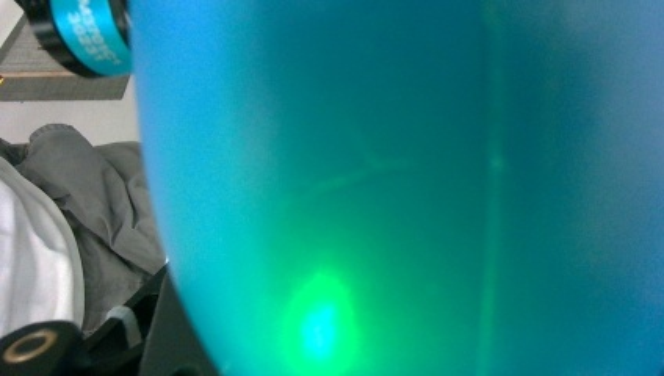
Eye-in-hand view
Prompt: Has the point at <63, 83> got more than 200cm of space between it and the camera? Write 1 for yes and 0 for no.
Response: 0

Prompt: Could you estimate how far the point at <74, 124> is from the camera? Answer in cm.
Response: 122cm.

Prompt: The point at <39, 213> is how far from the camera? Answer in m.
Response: Its depth is about 0.31m.

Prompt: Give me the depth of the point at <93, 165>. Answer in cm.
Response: Somewhere near 33cm.

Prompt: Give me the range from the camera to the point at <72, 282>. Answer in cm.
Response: Estimated at 31cm.

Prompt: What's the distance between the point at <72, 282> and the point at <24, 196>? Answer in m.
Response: Roughly 0.09m in a straight line.

